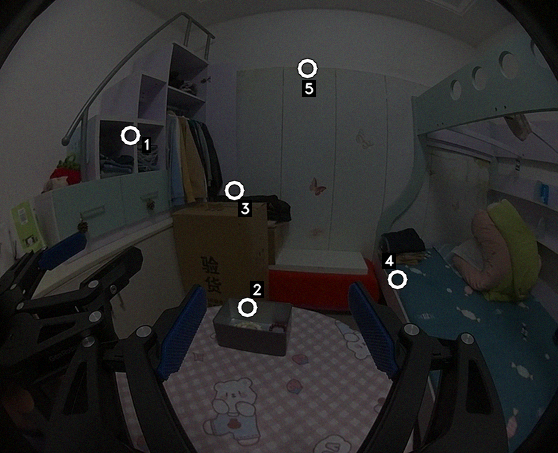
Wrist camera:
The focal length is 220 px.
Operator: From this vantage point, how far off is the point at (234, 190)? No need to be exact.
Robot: roughly 1.7 m
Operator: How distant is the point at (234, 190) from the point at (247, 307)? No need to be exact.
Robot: roughly 1.3 m
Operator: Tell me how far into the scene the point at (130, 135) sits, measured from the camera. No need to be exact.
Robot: roughly 0.9 m
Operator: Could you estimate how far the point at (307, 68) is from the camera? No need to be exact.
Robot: roughly 1.3 m
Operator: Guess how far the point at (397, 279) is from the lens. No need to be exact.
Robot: roughly 1.1 m
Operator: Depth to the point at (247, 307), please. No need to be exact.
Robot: roughly 0.5 m
